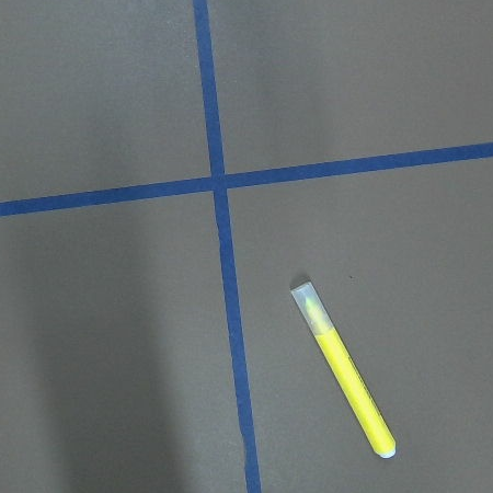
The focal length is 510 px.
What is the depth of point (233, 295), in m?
0.366
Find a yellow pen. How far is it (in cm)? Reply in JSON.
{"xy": [378, 433], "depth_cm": 35.6}
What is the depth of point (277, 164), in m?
0.363
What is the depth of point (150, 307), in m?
0.368
